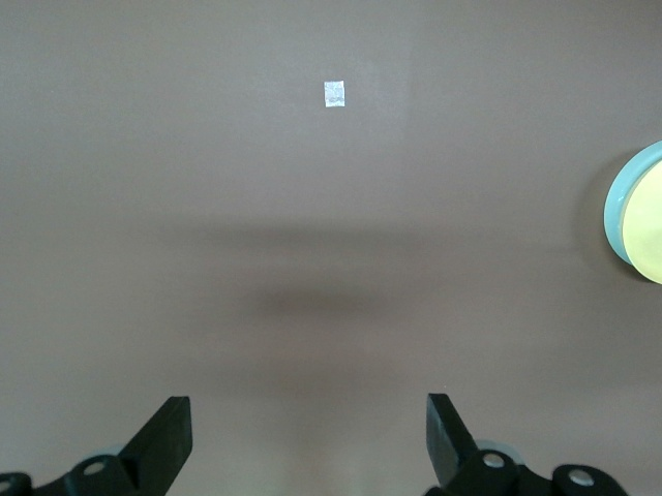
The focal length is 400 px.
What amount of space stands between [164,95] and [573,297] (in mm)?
609

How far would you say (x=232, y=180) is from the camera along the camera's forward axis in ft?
1.68

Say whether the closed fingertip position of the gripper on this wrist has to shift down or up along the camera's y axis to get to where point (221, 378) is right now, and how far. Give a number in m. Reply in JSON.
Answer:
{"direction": "down", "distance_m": 0.125}

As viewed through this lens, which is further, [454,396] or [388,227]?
[454,396]

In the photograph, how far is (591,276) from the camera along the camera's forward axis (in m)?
0.56

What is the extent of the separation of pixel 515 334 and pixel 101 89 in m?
0.64

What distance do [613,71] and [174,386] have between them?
2.376 ft

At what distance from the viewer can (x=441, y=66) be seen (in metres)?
0.48

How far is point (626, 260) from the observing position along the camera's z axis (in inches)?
21.53

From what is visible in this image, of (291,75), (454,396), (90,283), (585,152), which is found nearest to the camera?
(291,75)

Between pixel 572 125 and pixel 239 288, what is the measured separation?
0.48 meters

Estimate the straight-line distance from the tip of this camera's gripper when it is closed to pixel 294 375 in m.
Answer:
0.45

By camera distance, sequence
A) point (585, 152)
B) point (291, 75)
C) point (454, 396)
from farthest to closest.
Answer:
point (454, 396) > point (585, 152) > point (291, 75)

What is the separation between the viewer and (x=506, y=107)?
0.49m

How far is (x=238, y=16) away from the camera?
0.46 meters

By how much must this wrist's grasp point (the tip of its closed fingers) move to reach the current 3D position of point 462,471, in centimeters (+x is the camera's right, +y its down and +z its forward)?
(4.4, -0.5, -6.1)

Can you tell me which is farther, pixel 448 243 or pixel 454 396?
pixel 454 396

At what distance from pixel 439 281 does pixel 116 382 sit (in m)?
0.49

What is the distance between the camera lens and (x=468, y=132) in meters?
0.50

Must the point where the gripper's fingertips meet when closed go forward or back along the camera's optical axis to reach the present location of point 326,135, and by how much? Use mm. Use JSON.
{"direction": "forward", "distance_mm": 334}

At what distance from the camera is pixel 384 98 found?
1.602ft

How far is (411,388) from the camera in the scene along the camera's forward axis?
602 millimetres

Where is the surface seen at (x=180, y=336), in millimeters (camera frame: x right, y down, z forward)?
(-220, 120, 571)

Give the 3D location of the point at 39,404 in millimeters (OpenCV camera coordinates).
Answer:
(-442, 229, 597)

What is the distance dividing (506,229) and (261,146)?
0.34 meters

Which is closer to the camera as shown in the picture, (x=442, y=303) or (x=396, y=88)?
(x=396, y=88)

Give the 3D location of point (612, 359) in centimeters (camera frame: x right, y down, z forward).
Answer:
(41.9, 16.1, 59.8)
